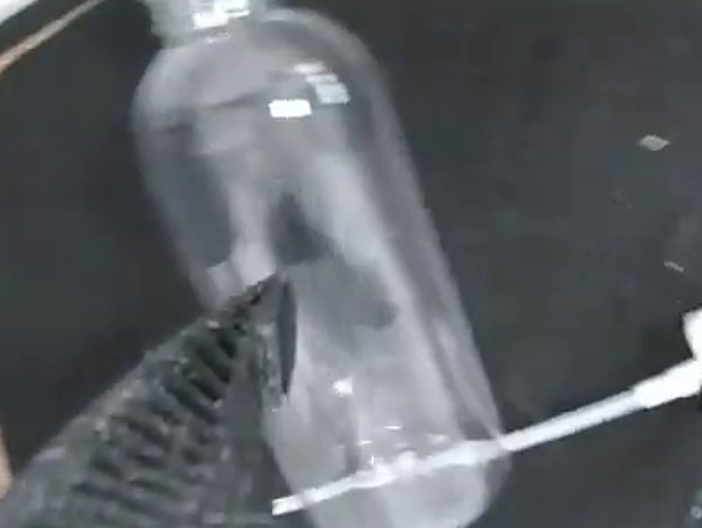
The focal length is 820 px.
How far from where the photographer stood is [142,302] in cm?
17.4

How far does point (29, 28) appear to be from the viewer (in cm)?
15.3

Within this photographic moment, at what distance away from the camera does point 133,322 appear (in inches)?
6.91

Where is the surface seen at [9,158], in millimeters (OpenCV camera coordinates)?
(-67, -21, 162)

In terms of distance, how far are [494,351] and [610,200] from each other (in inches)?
1.59

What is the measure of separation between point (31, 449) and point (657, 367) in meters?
0.138

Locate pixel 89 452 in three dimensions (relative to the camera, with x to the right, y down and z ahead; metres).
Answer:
(-0.030, 0.022, 0.098)

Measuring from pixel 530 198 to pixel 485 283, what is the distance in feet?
0.067

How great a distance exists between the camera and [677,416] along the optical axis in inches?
7.42

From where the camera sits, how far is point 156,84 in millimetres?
154

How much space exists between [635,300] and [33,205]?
12.7 cm

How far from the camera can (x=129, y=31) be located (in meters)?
0.155

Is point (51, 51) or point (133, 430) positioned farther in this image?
point (51, 51)

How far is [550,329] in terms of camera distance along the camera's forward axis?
0.178 m

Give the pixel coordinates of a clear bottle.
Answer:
(311, 300)

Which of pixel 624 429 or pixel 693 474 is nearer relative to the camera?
pixel 693 474

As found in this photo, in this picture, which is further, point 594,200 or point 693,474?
point 594,200

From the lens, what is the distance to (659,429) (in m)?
0.189
